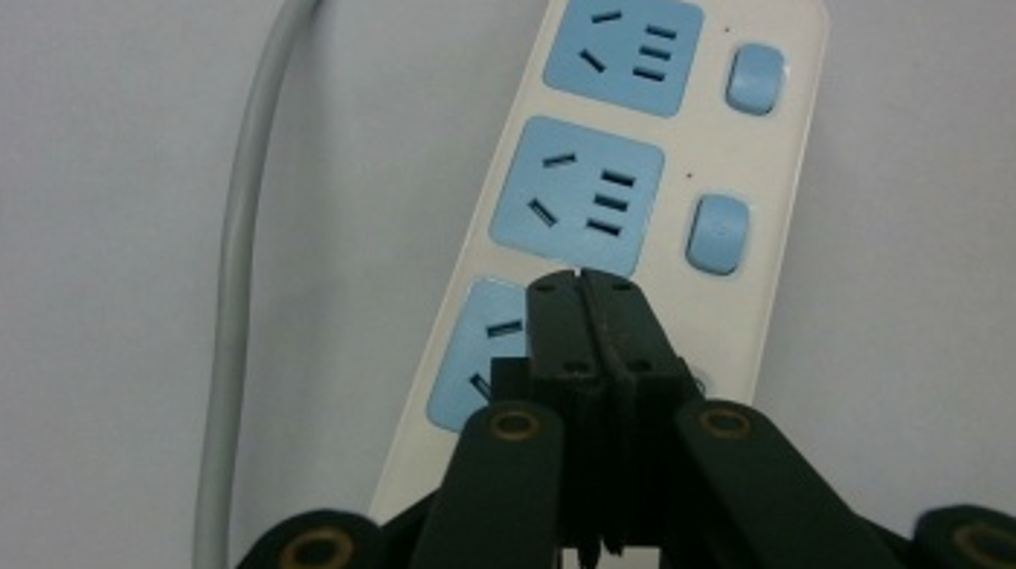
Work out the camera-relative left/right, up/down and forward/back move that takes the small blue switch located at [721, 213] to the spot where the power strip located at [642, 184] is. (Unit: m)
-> Left by 0.018m, up by 0.007m, forward by 0.003m
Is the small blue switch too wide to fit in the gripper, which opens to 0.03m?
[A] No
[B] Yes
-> A
